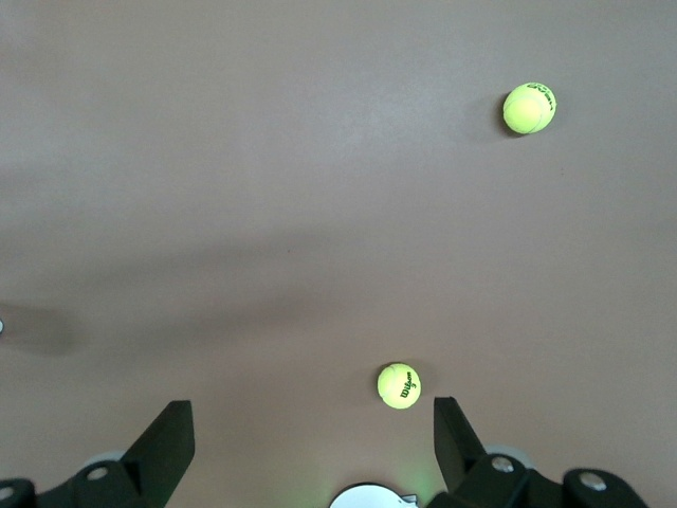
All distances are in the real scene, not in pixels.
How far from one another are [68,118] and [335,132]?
395 mm

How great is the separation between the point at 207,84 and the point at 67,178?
0.260 metres

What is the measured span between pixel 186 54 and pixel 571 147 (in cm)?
58.1

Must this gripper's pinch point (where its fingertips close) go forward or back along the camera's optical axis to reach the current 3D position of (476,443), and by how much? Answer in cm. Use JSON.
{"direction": "back", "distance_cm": 4.7}

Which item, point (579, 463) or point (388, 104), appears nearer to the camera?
point (388, 104)

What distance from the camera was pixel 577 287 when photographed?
0.655 metres

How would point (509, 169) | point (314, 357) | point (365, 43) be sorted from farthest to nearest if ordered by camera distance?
point (314, 357), point (509, 169), point (365, 43)

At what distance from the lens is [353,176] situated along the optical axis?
618 mm

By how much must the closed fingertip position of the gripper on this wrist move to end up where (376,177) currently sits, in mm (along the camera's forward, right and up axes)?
(454, 63, 178)

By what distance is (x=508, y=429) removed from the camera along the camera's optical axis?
0.710 metres

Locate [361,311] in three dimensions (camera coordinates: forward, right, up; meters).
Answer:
(0.663, 0.032, -0.090)

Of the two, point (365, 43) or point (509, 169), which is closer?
point (365, 43)

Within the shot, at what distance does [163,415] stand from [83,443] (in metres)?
0.747

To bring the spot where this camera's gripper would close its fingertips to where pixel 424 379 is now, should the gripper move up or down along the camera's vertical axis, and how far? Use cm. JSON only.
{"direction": "down", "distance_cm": 14.9}

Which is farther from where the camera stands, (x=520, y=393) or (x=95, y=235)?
(x=520, y=393)

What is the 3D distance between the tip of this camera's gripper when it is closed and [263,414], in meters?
0.592

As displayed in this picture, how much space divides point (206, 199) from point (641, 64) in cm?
66.7

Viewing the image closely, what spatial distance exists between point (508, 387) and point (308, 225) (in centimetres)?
43.5

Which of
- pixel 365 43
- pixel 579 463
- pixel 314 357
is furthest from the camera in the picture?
pixel 579 463

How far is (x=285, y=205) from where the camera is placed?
626 mm

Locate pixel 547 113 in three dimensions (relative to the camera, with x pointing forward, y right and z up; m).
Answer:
(0.545, 0.277, 0.190)

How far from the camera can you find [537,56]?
58.2cm

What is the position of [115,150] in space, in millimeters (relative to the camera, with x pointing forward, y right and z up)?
(608, -337, 157)

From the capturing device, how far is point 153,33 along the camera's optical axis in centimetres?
57.4

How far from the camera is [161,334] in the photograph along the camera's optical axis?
2.200 feet

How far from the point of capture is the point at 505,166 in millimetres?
615

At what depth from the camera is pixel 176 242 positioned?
0.638m
